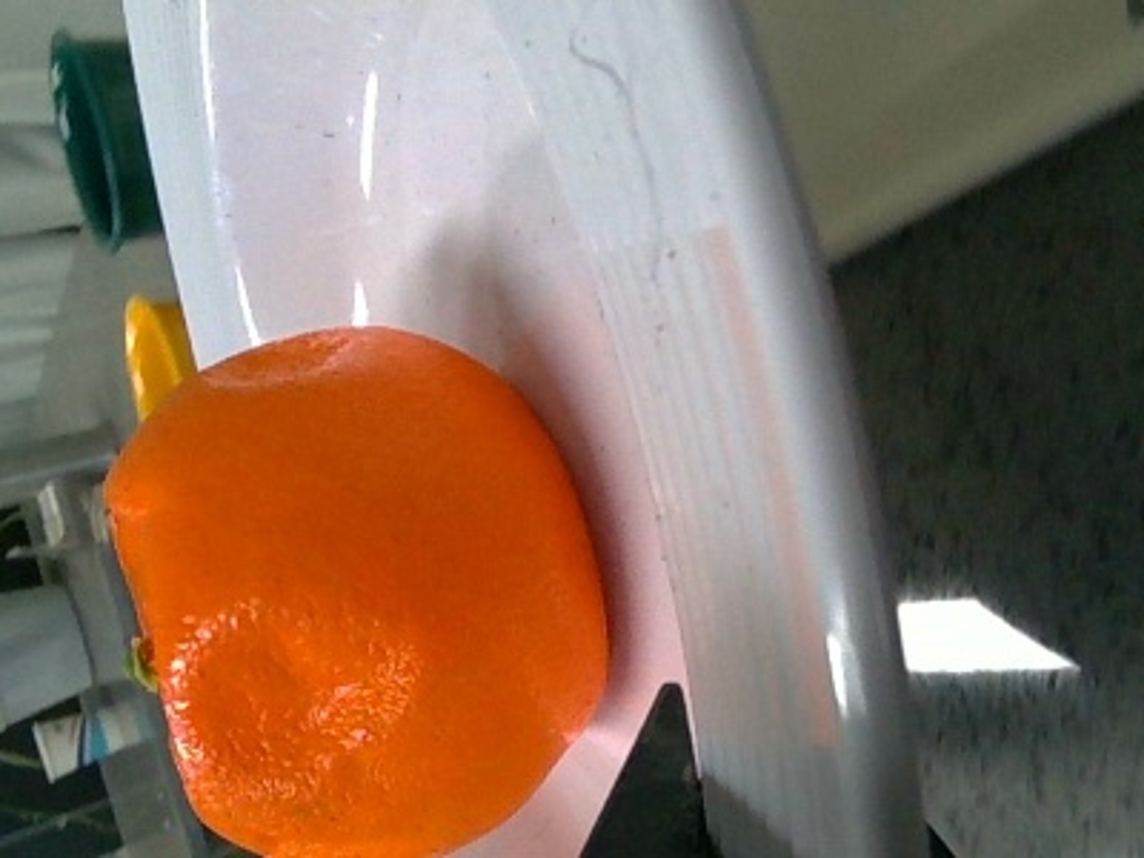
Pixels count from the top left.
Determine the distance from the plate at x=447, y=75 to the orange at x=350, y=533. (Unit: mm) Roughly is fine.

About 67 millimeters.

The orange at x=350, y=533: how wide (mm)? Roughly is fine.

I'd estimate 56 millimeters.

